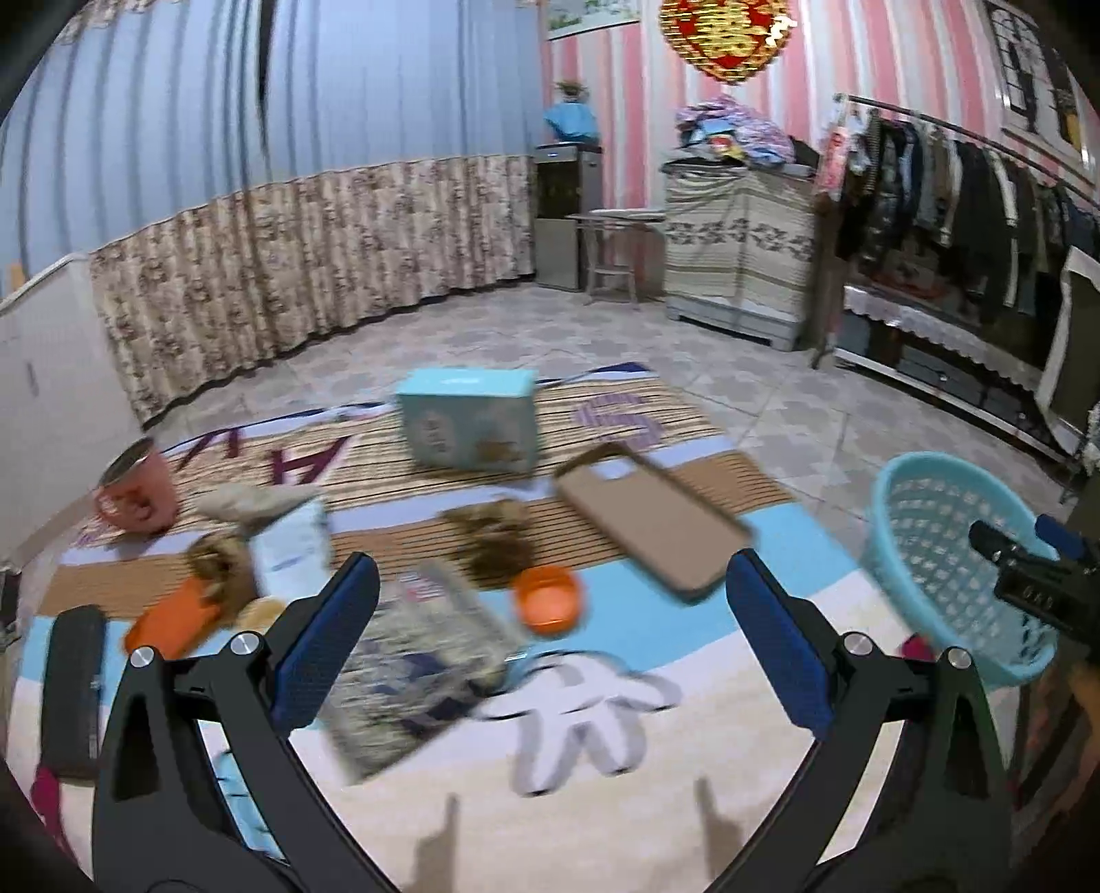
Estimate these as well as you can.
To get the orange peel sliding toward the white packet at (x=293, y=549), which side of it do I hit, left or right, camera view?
Right.

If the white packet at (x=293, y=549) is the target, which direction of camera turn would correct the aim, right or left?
Left.

